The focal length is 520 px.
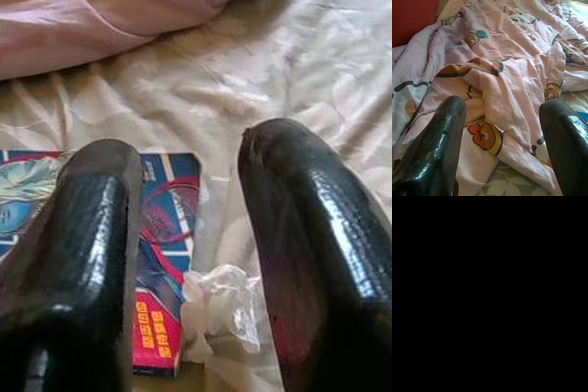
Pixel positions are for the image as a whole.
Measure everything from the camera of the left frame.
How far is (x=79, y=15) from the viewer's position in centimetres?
41.5

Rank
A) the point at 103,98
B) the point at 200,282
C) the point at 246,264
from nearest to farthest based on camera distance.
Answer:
the point at 200,282, the point at 246,264, the point at 103,98

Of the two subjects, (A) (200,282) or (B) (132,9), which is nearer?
(A) (200,282)

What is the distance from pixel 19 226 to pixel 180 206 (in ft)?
0.346

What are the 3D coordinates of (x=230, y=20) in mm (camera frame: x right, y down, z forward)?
(31, -158, 471)

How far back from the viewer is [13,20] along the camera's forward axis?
1.325 ft

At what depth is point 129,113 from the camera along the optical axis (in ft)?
1.324

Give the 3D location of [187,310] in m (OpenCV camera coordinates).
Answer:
(-0.005, 0.062, 0.272)

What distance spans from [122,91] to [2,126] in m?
0.098

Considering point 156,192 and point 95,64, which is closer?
point 156,192

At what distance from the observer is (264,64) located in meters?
0.436

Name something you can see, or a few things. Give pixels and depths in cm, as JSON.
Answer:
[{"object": "crumpled tissue", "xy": [217, 300], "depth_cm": 26.3}]

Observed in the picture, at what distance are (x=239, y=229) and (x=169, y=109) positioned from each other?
0.410 feet

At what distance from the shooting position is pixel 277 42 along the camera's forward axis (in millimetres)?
453

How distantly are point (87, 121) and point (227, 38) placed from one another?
5.92 inches

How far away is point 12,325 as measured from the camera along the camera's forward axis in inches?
2.71

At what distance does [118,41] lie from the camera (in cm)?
42.9

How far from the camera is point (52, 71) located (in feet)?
1.408
